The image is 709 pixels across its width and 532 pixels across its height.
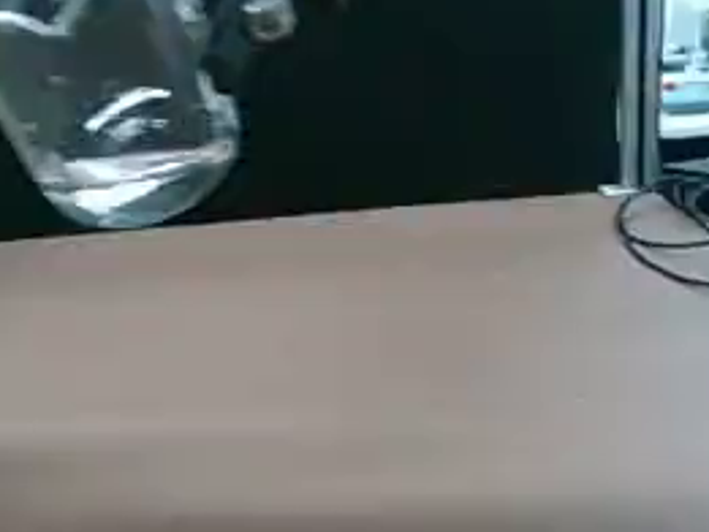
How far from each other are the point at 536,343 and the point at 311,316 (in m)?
0.226

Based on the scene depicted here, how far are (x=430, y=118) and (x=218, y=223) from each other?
32.9cm

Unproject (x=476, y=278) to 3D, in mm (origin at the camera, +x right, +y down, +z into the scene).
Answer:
(121, 15, 1107)

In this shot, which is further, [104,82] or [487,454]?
[487,454]

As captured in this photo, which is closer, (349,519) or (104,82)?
(104,82)

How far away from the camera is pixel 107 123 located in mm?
314

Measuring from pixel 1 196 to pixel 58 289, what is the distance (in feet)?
1.255

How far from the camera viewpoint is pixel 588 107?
4.941 feet

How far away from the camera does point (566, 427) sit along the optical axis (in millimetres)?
708

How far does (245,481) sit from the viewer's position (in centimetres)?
64.4

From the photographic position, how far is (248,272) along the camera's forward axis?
121.2 cm

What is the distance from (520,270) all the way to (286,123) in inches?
19.72

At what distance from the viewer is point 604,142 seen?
151.5cm

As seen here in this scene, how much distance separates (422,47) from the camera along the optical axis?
148.6 centimetres

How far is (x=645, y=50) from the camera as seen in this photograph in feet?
4.820

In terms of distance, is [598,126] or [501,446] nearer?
[501,446]

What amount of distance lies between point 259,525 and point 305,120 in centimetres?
97.9

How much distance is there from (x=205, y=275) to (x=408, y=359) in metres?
0.418

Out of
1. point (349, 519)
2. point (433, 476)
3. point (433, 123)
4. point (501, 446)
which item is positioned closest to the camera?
point (349, 519)

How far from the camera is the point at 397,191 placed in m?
1.529

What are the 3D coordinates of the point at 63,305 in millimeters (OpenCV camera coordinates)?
(-320, 42, 1131)

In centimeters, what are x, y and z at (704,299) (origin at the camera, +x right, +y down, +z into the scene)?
(30.5, 3.4, 98.1)

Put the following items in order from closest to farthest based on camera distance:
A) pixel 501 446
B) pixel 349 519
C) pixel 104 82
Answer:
pixel 104 82 < pixel 349 519 < pixel 501 446
